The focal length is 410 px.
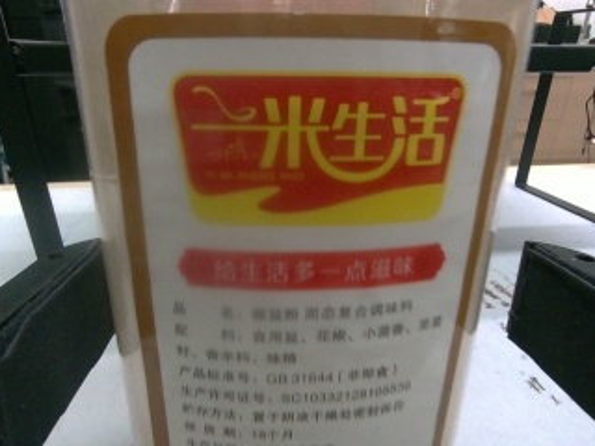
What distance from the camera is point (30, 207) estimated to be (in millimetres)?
192

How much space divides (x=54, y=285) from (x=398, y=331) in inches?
2.29

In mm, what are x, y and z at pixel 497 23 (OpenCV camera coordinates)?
(26, -26, 54)

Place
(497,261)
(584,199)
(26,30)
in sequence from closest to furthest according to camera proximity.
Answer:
(497,261) < (584,199) < (26,30)

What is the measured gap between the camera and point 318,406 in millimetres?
68

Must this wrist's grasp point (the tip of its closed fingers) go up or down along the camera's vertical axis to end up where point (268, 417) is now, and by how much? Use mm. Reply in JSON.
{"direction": "down", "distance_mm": 25}

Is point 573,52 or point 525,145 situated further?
point 525,145

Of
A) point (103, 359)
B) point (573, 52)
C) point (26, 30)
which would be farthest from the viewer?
point (26, 30)

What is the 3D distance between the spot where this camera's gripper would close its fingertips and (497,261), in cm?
24.8

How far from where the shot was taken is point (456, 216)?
2.44 inches

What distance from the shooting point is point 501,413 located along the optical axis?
0.597 ft

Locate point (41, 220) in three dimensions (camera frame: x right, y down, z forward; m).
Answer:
(-0.129, -0.001, 0.195)

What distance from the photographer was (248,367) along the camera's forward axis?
0.065 metres

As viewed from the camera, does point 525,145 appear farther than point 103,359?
Yes

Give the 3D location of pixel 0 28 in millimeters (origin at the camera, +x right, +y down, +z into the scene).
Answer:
(-126, -82, 162)

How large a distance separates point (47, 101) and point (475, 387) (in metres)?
2.353

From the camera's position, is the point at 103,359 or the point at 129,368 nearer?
the point at 129,368

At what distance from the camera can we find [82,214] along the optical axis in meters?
0.378

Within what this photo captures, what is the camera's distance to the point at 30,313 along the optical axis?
5.9cm

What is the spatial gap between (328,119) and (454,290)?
0.103ft

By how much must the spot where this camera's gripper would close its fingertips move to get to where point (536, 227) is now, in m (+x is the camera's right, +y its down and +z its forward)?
(0.211, -0.003, 0.261)

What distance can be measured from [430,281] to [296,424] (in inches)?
1.30

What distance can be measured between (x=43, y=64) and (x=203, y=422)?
0.596 ft

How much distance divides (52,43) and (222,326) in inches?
6.90

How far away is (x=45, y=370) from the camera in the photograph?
6.3 centimetres

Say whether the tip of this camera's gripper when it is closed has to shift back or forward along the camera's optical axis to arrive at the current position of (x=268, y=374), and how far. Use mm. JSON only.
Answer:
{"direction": "back", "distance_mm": 49}

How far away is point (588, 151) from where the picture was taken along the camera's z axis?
8.563ft
